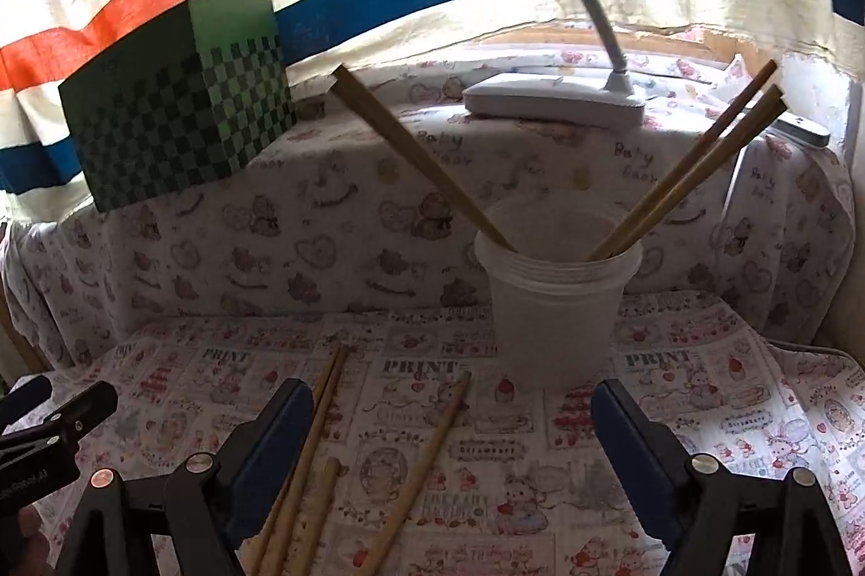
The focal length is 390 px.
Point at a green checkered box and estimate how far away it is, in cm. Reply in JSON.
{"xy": [174, 108], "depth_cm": 19.5}
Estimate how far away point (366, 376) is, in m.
0.267
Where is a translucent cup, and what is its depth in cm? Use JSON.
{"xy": [553, 302], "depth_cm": 19.1}
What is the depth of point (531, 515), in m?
0.172
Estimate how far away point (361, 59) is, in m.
0.308
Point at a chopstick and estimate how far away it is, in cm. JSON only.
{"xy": [359, 99], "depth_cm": 15.2}
